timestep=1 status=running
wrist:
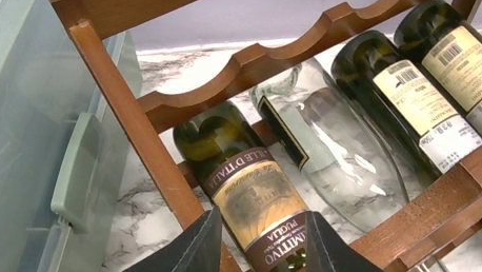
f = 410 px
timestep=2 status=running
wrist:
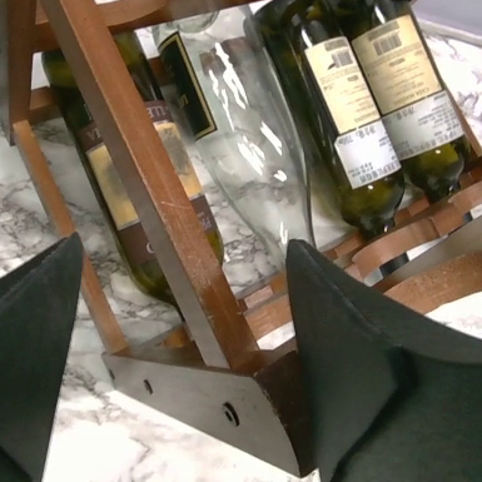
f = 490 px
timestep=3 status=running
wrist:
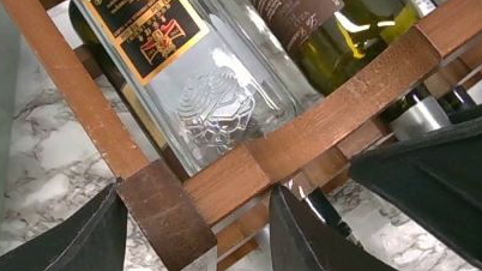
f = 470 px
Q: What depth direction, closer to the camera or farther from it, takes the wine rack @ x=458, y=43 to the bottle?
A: Farther.
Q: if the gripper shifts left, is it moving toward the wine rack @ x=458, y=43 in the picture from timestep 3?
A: No.
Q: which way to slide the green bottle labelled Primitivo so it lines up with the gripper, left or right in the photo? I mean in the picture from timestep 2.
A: Left.
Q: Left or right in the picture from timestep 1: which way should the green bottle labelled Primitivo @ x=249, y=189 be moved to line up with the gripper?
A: Right.
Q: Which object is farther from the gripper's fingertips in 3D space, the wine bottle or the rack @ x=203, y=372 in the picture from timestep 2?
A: The wine bottle.
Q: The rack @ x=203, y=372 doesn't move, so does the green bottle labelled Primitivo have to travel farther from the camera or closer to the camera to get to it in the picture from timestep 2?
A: Closer.
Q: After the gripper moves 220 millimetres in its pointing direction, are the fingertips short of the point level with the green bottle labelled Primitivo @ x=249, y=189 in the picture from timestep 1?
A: No.
